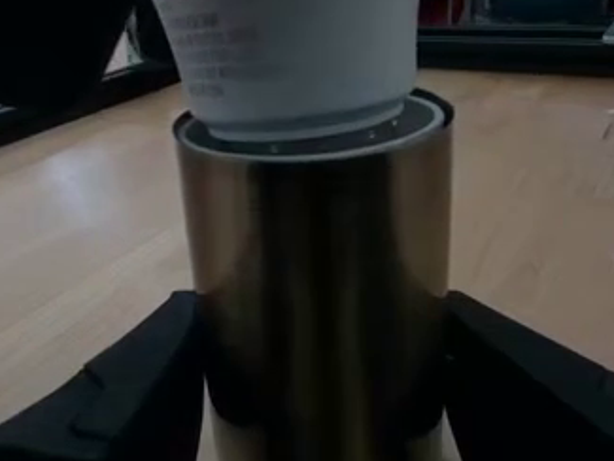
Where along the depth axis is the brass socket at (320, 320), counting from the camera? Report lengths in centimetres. 8.2 centimetres.
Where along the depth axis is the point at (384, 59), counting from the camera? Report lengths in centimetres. 7.3 centimetres.
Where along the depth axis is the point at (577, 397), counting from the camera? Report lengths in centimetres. 7.0 centimetres.
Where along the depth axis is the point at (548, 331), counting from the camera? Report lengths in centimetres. 15.8 centimetres.
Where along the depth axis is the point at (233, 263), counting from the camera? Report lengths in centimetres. 8.2 centimetres.
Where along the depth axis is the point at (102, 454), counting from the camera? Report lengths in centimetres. 5.4 centimetres.
